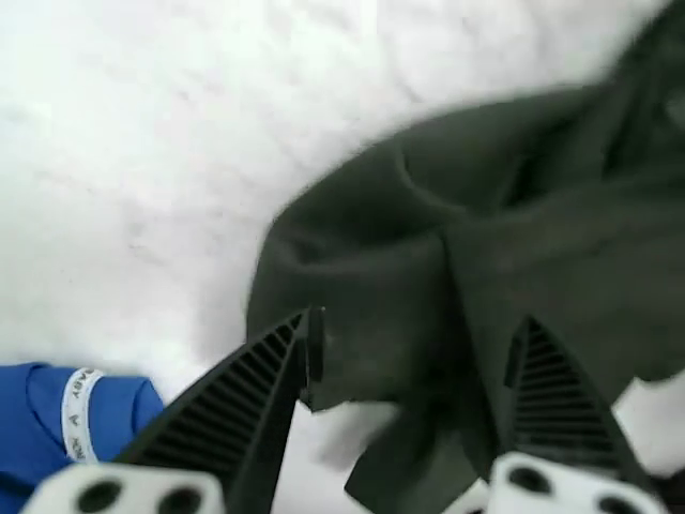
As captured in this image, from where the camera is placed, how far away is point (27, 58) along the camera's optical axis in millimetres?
154

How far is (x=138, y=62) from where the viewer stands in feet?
0.51

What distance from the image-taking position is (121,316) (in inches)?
7.88

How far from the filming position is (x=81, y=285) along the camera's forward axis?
0.633ft

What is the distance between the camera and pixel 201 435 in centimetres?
8.7

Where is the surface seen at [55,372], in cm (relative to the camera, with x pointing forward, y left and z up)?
(19.9, 11.8, -4.8)

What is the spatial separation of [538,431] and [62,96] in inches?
6.65

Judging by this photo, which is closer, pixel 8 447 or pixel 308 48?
pixel 308 48

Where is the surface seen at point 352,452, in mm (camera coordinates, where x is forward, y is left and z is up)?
(242, -5, -98)

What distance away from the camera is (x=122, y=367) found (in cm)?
21.3

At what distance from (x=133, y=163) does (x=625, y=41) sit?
0.557 feet

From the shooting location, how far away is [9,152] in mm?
168

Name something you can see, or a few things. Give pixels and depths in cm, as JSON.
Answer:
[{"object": "blue shirt", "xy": [32, 429], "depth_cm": 19.8}, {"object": "narrow white neck label", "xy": [78, 411], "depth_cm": 19.9}]

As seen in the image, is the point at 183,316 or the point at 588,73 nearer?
the point at 588,73

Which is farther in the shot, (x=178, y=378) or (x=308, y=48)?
(x=178, y=378)

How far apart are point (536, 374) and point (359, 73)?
0.11 meters

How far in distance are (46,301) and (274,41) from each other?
13.7 centimetres

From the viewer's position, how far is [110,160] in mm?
170
